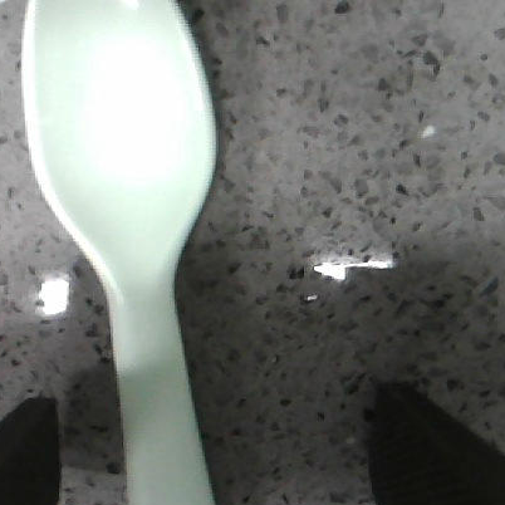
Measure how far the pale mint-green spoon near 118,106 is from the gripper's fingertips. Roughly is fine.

Around 6 cm

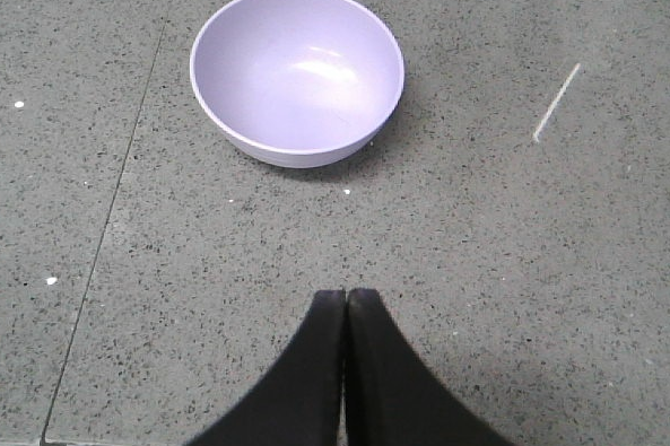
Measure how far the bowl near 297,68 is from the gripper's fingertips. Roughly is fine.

Around 30 cm

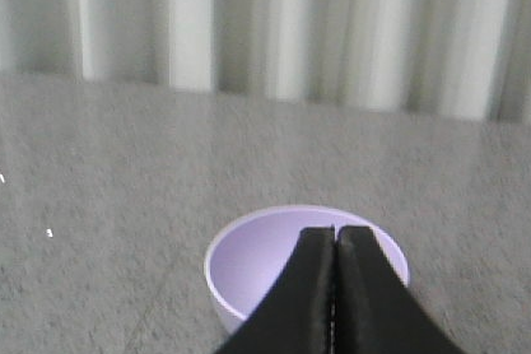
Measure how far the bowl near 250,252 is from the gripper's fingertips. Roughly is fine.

Around 35 cm

